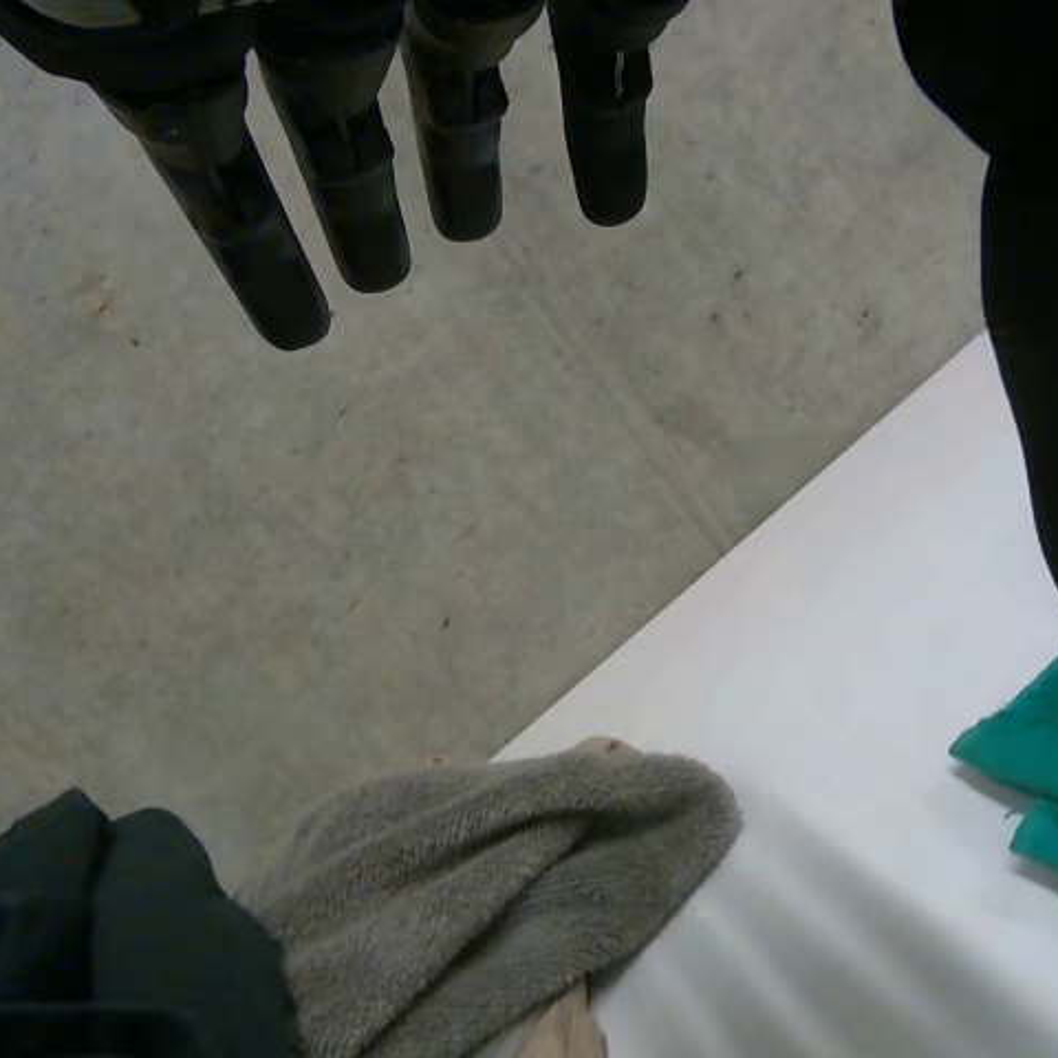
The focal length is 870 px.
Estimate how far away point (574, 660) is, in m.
0.66
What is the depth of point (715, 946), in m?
0.31
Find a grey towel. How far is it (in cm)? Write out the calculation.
Location: (439, 902)
Endpoints: (290, 977), (720, 778)
Size in pixels = sqrt((720 - 290)**2 + (977 - 778)**2) = 474 px
True size ~ 17.2 cm
Distance from the camera = focal length * true size / size in pixels = 870 * 17.2 / 474 = 31.6 cm
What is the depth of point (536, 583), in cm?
64.7
